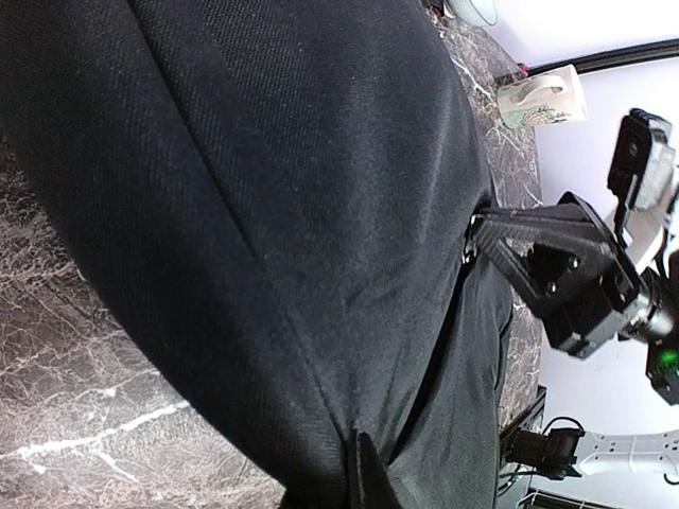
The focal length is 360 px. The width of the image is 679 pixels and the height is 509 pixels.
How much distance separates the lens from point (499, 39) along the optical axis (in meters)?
0.588

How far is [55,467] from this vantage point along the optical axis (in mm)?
146

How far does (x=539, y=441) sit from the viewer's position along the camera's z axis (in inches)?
19.71

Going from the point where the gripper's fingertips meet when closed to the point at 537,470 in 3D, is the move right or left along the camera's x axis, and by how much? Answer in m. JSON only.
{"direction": "right", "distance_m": 0.351}

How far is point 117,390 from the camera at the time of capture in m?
0.179

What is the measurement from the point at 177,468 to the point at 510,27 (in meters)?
0.805

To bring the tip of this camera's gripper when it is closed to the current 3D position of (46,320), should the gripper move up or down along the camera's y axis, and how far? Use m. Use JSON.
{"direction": "up", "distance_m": 0.019}

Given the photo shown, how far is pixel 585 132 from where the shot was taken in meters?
0.633

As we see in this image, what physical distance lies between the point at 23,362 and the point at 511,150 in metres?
0.671

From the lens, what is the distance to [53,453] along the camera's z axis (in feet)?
0.484

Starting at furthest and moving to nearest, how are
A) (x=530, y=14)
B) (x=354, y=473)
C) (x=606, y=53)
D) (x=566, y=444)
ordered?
(x=606, y=53), (x=530, y=14), (x=566, y=444), (x=354, y=473)

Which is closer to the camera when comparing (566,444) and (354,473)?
(354,473)

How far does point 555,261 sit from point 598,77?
73.2 centimetres

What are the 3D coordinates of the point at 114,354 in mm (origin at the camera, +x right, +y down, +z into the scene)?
(-125, 57, 180)

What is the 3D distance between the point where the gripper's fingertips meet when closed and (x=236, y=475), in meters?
0.183

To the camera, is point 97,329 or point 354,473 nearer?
point 354,473

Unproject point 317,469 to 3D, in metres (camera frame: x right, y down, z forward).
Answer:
(-0.003, 0.047, 0.071)

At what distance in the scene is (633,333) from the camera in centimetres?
19.9

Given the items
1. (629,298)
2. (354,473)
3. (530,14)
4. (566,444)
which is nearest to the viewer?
(354,473)

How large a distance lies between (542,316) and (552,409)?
68.2cm

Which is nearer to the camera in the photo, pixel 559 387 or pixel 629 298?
pixel 629 298

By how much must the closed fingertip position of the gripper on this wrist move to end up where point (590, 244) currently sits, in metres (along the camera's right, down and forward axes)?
(0.145, -0.060, 0.077)

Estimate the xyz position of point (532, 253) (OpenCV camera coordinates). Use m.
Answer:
(0.131, -0.001, 0.212)

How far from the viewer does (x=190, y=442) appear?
206 millimetres

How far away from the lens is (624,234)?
0.569ft

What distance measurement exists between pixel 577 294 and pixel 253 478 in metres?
0.258

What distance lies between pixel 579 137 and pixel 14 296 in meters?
0.921
